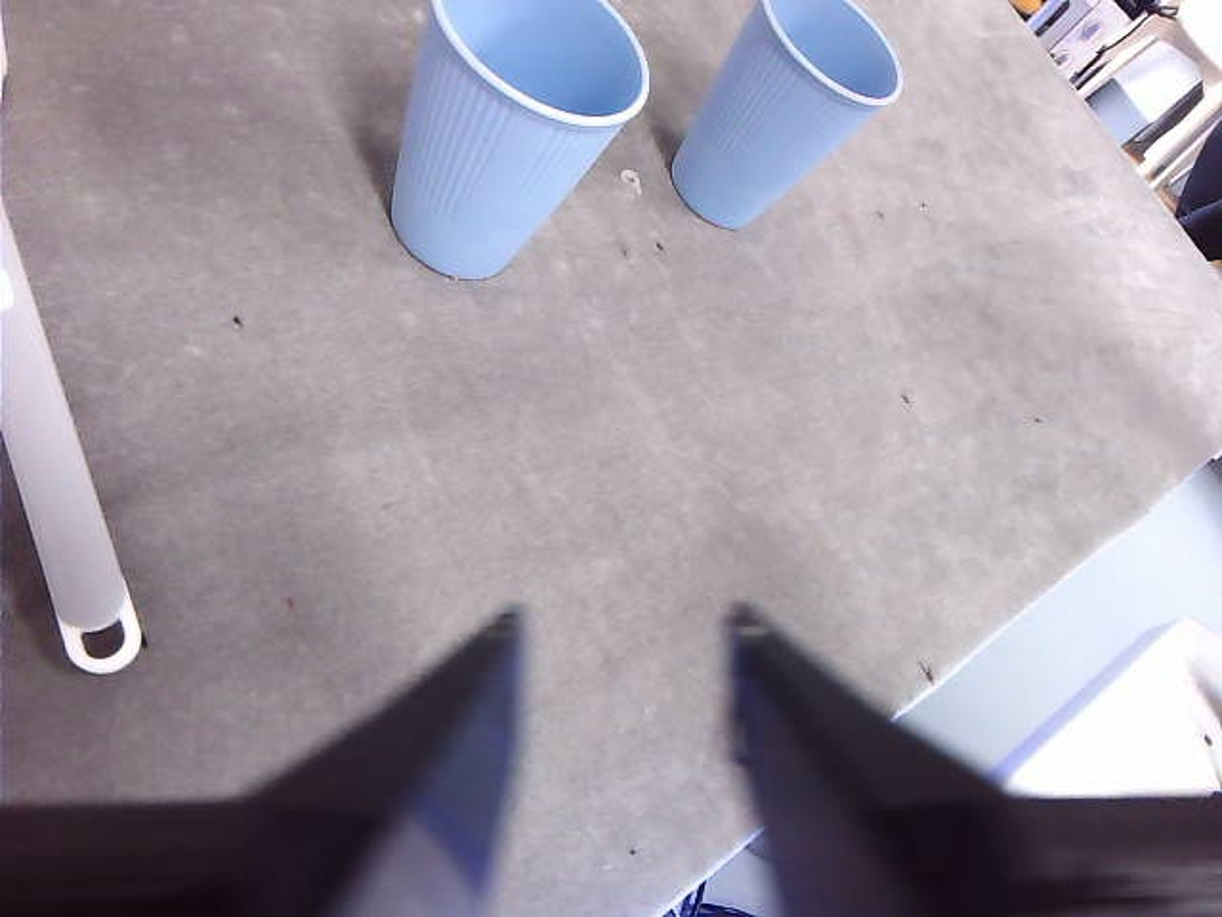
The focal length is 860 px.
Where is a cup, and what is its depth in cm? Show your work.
Location: (808, 71)
Opposite edges: (729, 53), (819, 159)
Size in pixels = √((819 − 729)² + (159 − 53)²) = 139 px
Actual size ≈ 6.5 cm
Distance = focal length × actual size / size in pixels = 860 × 6.5 / 139 = 40.2 cm
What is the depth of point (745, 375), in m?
0.435
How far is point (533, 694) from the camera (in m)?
0.304
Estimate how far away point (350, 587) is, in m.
0.291
